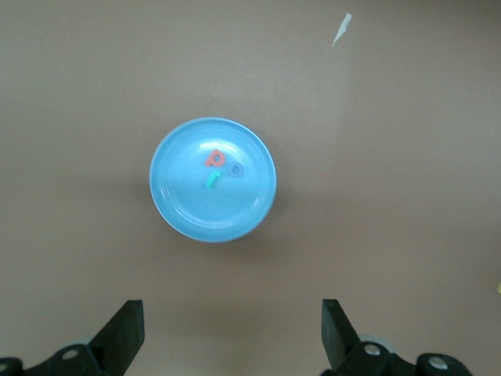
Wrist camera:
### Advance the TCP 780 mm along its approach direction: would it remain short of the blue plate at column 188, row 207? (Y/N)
N

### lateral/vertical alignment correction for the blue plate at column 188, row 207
left 96 mm, then up 6 mm

